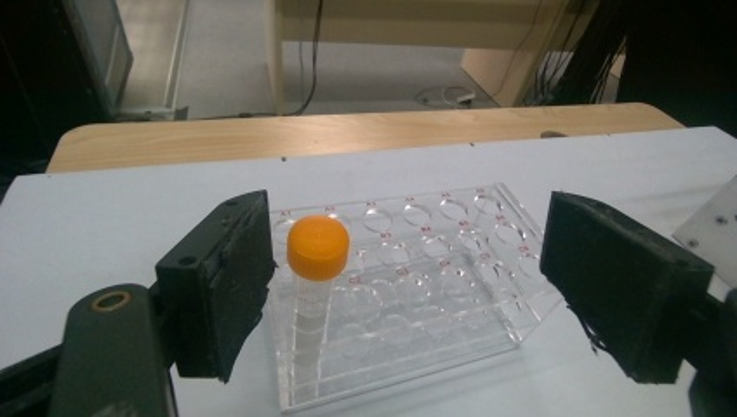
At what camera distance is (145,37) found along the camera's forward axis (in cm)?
200.4

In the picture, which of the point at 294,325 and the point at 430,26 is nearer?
the point at 294,325

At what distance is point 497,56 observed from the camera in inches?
76.41

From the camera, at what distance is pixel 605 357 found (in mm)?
244

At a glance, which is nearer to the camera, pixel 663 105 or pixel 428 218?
pixel 428 218

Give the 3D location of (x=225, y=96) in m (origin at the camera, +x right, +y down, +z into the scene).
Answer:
(-0.641, -0.504, 1.689)

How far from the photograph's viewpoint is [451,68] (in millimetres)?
2277

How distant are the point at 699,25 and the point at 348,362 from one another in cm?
139.5

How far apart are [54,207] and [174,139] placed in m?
0.129

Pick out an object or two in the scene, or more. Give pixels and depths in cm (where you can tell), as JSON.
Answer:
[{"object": "orange-capped tube", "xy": [315, 287], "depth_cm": 13.1}, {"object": "clear rack", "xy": [418, 287]}]

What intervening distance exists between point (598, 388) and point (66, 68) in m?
1.387

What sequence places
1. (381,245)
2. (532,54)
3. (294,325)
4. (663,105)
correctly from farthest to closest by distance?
(532,54), (663,105), (381,245), (294,325)

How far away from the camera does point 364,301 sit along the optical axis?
0.163 meters

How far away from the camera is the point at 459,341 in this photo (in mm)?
235

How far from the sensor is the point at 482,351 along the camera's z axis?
235 millimetres

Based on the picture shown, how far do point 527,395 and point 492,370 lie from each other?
22mm

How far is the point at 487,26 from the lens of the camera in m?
1.526

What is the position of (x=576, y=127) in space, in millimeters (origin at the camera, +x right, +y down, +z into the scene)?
(283, -110, 511)
